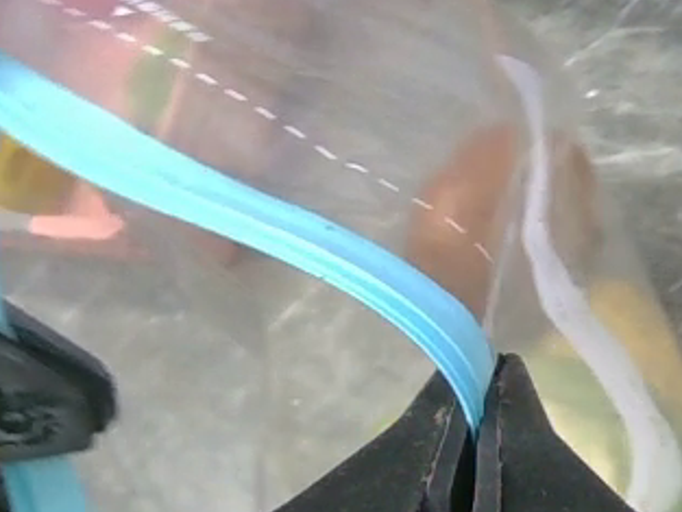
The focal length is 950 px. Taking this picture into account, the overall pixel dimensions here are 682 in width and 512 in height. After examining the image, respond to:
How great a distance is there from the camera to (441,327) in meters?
0.130

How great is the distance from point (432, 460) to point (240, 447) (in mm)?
395

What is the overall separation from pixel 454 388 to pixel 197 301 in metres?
0.418

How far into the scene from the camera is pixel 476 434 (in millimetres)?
108

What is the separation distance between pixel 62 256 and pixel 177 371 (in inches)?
4.89

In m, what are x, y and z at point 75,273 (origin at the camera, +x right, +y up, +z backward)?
(-0.150, -0.010, -0.586)

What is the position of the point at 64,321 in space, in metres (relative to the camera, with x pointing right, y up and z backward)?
(-0.154, -0.037, -0.576)

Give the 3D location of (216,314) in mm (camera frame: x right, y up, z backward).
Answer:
(-63, -31, -520)

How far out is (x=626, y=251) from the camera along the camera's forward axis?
409 millimetres

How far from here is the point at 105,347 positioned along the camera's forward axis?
0.551m

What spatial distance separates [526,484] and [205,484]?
16.27 inches

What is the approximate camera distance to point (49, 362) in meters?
0.183

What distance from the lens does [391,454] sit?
0.100 meters

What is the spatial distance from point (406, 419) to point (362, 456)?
1.3 cm

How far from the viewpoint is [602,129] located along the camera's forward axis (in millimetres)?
443

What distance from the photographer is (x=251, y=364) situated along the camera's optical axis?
496 mm

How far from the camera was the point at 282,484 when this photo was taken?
0.461m
